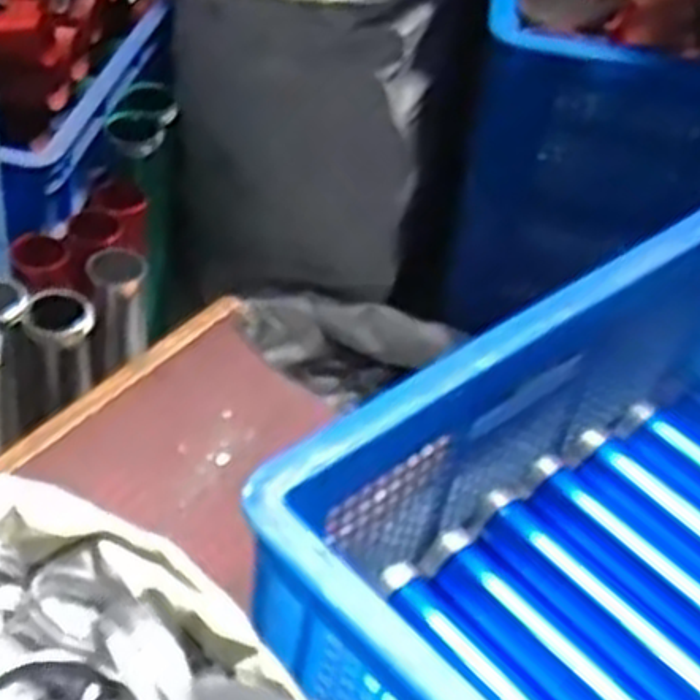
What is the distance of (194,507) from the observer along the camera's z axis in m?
0.905

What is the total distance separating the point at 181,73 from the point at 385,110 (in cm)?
23.8

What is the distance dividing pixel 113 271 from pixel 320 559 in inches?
17.68

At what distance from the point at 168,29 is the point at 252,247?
28.9cm

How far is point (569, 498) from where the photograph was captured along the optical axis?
922 millimetres

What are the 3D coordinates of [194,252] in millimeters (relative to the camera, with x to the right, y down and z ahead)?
(-195, -122, 1389)

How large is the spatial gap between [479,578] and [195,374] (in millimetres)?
285

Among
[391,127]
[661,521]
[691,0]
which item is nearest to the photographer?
[661,521]

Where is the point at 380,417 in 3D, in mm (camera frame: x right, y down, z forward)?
(18, 41, 708)

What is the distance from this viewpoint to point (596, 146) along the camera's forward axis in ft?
3.810

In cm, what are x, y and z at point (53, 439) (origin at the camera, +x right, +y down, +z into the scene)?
(-23.6, 7.2, 88.2)

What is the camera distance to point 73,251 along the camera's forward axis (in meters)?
0.996

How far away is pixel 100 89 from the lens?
115.0 centimetres

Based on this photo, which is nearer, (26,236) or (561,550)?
(561,550)

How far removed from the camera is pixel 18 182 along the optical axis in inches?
39.79

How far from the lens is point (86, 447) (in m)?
0.894

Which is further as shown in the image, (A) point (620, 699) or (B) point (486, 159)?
(B) point (486, 159)

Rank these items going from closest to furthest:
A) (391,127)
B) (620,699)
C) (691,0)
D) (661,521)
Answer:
(620,699) < (661,521) < (691,0) < (391,127)

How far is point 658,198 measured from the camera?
1.182 metres

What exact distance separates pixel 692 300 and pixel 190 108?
0.610m

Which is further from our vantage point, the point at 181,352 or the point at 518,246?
the point at 518,246

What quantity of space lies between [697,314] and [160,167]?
0.658 metres

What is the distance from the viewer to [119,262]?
3.292ft
